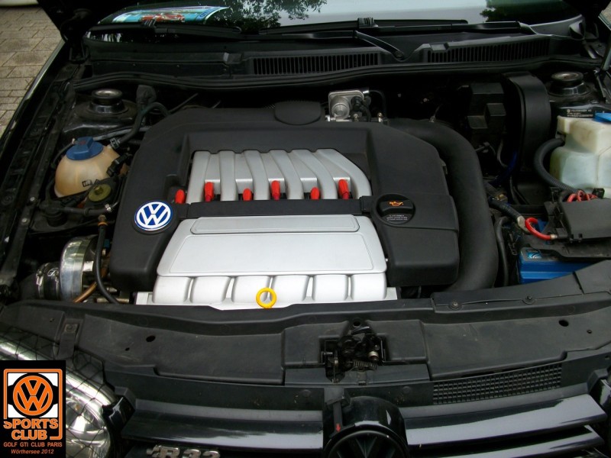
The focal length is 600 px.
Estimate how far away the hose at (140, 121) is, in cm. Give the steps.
Edges: (110, 145), (166, 107)
Physical span: about 14.5 cm
Apparent span = sqrt((166 - 110)^2 + (145 - 107)^2) = 68 px
Depth = focal length * physical span / apparent span = 600 * 14.5 / 68 = 127.9 cm
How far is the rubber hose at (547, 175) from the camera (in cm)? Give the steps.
Edges: (554, 137), (569, 193)
Physical span: about 11.9 cm
Apparent span = sqrt((569 - 554)^2 + (193 - 137)^2) = 58 px
Depth = focal length * physical span / apparent span = 600 * 11.9 / 58 = 123.1 cm
